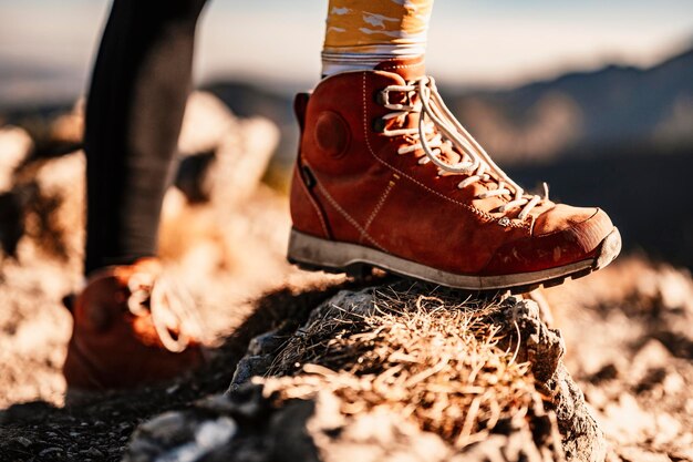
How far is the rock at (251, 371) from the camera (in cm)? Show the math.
Edge pixels: (230, 382), (271, 360)
Real size ≈ 3.6 cm
Size in pixels = √((271 − 230)² + (382 − 360)²) = 47 px
Focal length ≈ 920 px
Distance = focal length × real size / size in pixels = 920 × 3.6 / 47 = 70.5 cm
